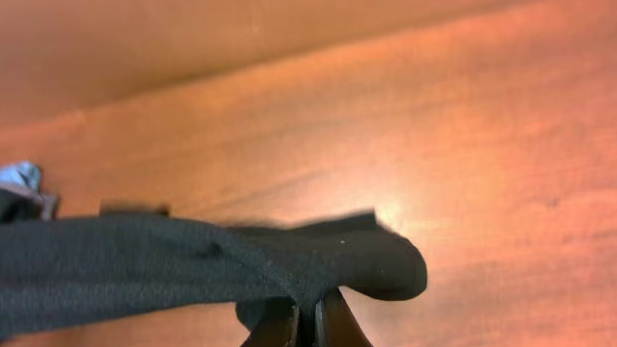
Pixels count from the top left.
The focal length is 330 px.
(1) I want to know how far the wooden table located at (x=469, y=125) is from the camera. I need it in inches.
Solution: I'd estimate 21.4 in.
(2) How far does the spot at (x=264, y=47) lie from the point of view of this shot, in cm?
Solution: About 63.2 cm from the camera.
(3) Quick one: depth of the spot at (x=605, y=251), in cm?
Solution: That's 44.9 cm.
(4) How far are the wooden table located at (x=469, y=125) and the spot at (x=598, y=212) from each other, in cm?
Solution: Roughly 21.6 cm.
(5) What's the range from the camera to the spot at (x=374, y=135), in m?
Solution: Maybe 0.570 m.
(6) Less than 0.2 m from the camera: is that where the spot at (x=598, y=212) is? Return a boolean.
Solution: false
